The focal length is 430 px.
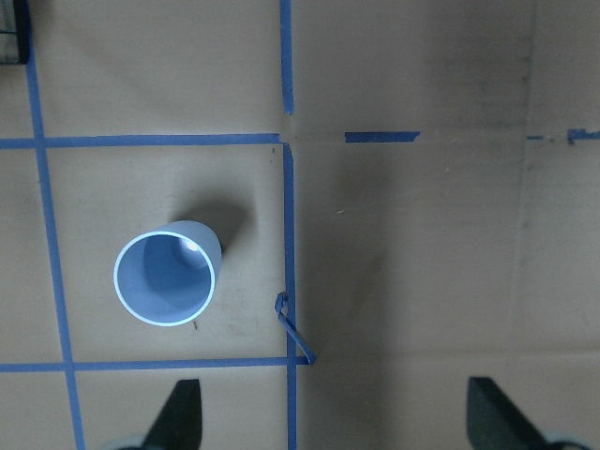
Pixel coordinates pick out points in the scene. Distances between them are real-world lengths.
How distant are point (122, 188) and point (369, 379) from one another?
331 millimetres

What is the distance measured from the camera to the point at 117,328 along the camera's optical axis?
46.1 centimetres

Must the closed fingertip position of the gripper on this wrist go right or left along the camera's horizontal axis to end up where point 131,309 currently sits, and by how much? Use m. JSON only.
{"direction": "left", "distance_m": 0.150}

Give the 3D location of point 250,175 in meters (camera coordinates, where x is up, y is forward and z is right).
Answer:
(0.048, 0.431, -0.053)

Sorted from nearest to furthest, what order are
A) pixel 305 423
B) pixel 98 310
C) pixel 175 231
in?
pixel 175 231, pixel 98 310, pixel 305 423

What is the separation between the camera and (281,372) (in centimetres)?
47.7

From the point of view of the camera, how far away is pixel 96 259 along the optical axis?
0.445 m

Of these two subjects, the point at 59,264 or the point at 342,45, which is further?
the point at 59,264

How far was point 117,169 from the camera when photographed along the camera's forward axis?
42.6 centimetres

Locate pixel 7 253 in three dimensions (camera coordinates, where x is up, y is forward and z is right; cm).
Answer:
(-3.0, 44.0, -30.3)

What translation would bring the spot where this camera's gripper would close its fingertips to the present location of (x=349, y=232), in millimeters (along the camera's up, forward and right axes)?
(50, 285, 35)

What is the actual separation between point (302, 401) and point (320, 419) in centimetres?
3.1

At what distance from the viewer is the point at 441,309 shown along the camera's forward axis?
0.466m

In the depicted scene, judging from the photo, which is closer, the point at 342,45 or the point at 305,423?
the point at 342,45

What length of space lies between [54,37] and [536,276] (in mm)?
533

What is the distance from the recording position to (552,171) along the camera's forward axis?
437 mm

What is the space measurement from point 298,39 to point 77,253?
0.306 metres

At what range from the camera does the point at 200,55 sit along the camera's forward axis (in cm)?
40.6

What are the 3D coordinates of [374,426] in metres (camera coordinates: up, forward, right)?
(-0.230, 0.495, 0.080)

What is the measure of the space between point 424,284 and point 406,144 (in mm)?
148

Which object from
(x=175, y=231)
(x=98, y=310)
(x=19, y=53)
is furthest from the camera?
(x=98, y=310)

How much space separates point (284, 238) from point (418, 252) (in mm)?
140

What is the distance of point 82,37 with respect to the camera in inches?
15.74

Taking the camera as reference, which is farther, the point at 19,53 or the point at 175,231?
the point at 19,53

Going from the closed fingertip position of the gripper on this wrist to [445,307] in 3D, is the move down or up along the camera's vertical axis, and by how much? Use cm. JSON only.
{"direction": "down", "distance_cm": 3.1}

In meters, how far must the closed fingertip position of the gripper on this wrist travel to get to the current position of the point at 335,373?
0.337

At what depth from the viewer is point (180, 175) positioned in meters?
0.429
